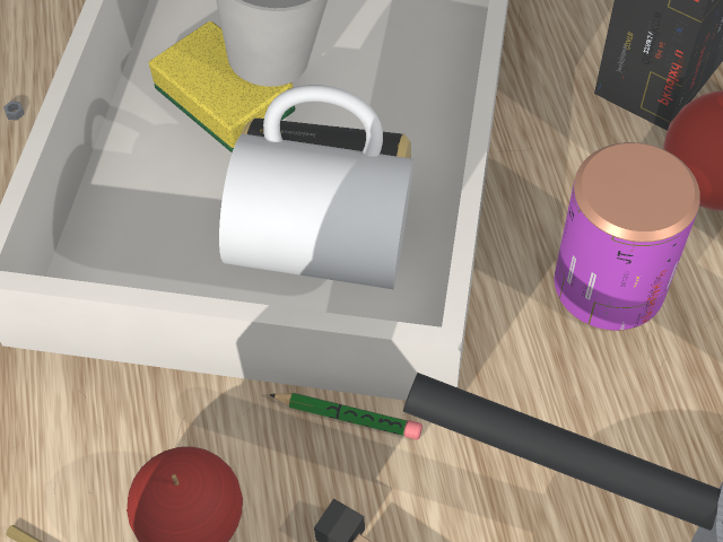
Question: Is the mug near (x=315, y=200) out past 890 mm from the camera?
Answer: no

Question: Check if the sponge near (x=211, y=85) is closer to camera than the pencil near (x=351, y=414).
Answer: no

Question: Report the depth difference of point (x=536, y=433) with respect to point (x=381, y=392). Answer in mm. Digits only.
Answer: -134

